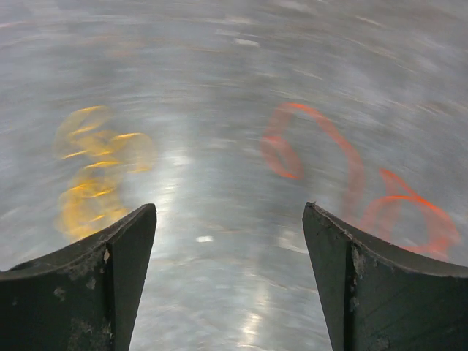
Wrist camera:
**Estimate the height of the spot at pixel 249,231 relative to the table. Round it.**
Its height is 0 cm.

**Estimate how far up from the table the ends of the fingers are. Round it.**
The tips are 14 cm up.

